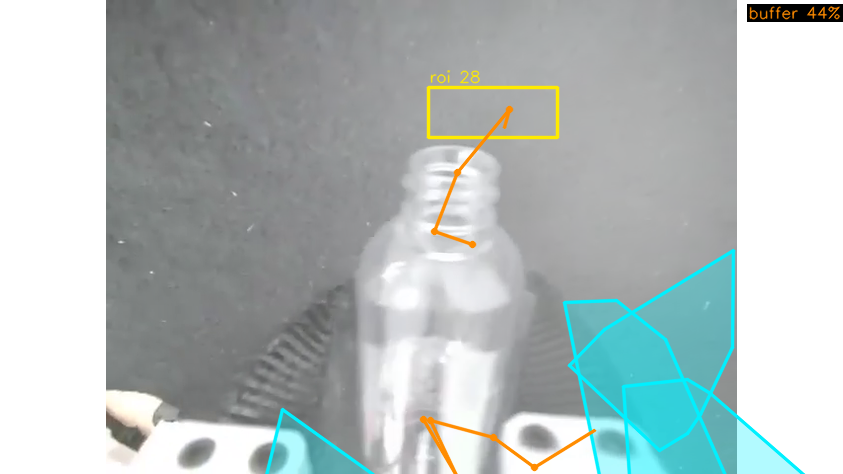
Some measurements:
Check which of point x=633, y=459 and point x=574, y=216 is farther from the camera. Point x=574, y=216
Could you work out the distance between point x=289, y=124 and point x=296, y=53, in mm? 18 mm
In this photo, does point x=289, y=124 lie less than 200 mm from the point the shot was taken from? Yes
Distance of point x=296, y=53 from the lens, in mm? 109 mm
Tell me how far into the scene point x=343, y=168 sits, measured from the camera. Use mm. 124 mm
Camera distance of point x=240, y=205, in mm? 136 mm
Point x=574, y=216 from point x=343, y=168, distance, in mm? 64 mm
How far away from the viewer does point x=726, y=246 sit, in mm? 116 mm
